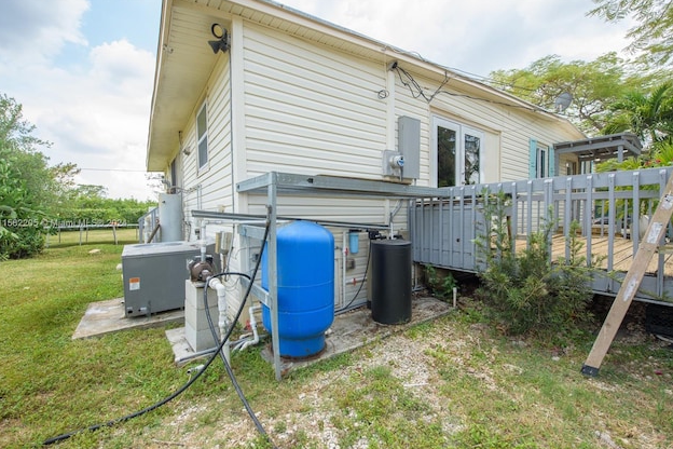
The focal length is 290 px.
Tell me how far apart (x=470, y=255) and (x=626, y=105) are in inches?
324

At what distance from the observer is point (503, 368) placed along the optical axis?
262 cm

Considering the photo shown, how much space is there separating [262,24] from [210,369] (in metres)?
3.86

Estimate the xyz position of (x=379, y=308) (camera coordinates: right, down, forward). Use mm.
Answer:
(532, 1046, 3620)

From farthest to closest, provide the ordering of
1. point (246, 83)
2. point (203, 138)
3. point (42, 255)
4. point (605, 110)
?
1. point (605, 110)
2. point (42, 255)
3. point (203, 138)
4. point (246, 83)

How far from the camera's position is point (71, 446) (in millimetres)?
1791

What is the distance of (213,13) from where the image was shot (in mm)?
3204

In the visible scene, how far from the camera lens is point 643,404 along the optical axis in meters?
2.09

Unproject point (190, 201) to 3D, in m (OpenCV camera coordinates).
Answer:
(-3.43, -0.55, 6.72)

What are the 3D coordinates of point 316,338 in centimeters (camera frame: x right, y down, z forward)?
(-20, 113, 286)

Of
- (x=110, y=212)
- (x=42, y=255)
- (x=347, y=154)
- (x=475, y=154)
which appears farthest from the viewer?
(x=110, y=212)

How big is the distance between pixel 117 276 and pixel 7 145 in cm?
1220

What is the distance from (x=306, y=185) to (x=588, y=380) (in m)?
2.90

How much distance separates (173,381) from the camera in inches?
98.5

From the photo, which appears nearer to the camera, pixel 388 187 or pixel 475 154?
pixel 388 187

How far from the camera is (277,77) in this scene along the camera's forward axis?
3.63m

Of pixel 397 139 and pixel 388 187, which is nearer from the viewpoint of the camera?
pixel 388 187

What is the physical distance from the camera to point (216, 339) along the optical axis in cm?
249

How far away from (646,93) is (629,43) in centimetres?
226

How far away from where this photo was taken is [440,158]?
5666mm

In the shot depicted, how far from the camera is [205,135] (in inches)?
198

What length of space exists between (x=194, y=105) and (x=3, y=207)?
8774 millimetres

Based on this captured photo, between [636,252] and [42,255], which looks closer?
[636,252]
